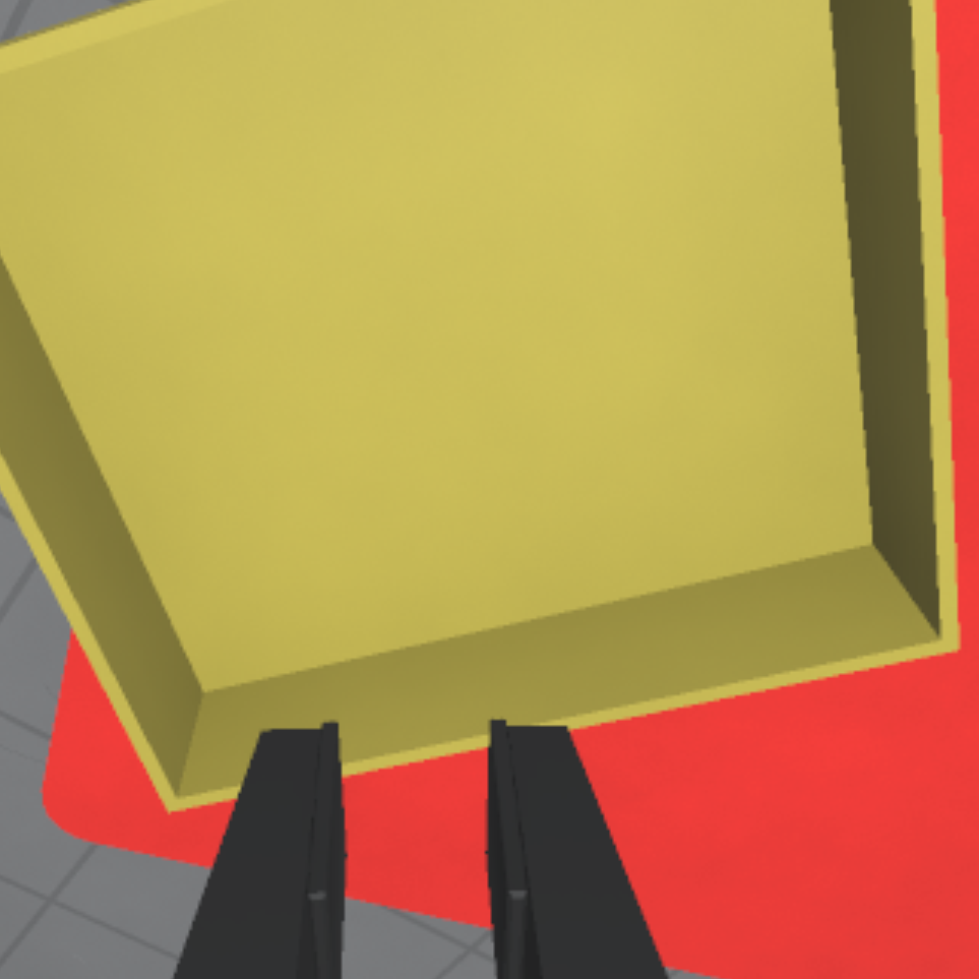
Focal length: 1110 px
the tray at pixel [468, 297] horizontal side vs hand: right
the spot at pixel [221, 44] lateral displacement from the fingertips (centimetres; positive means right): -3
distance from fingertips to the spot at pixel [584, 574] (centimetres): 13
